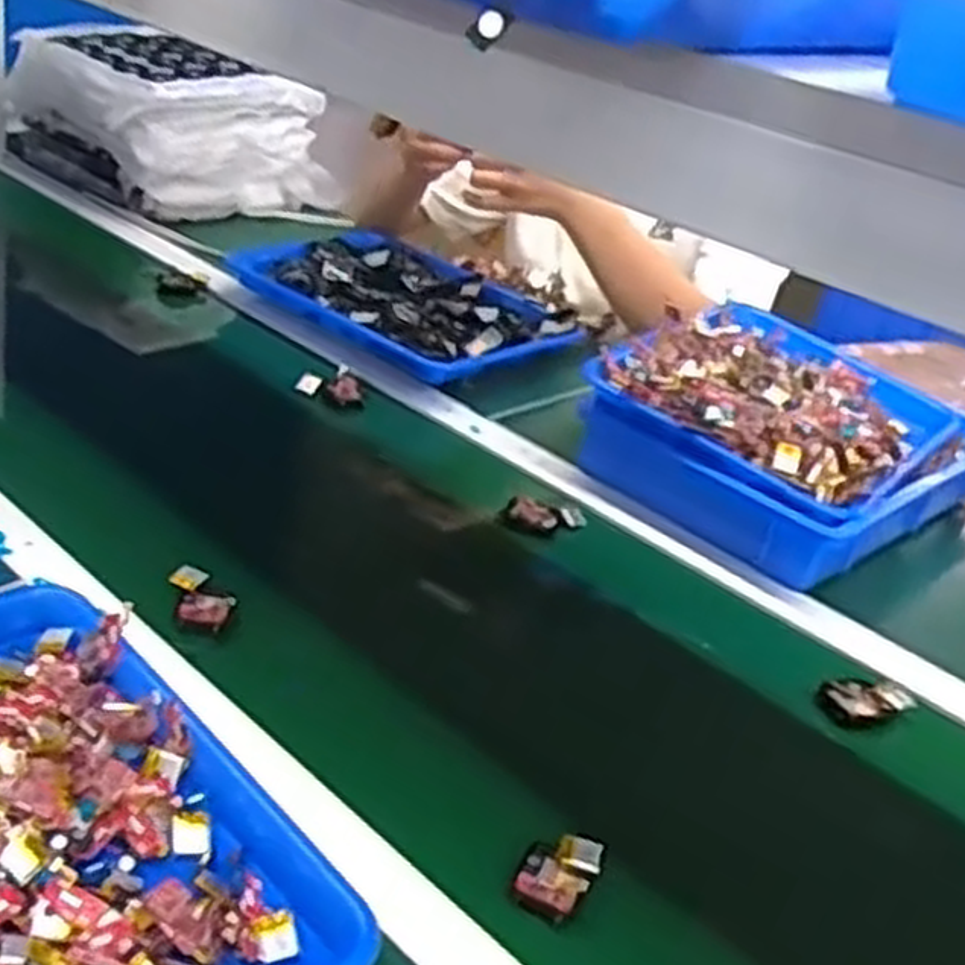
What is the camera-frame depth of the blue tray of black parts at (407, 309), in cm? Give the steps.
Edge pixels: (229, 259), (588, 337)
Physical size parallel to the image plane ≈ 39.6 cm
Size in pixels = √((588 - 229)² + (337 - 259)²) = 367 px
Focal length ≈ 1170 px
Distance from the camera = focal length × physical size / size in pixels = 1170 × 39.6 / 367 = 126.2 cm
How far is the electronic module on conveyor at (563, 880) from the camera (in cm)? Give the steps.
Edge pixels: (581, 835), (539, 918)
Physical size parallel to the image plane ≈ 4.9 cm
Size in pixels = √((581 - 539)² + (918 - 835)²) = 93 px
Distance from the camera = focal length × physical size / size in pixels = 1170 × 4.9 / 93 = 61.6 cm
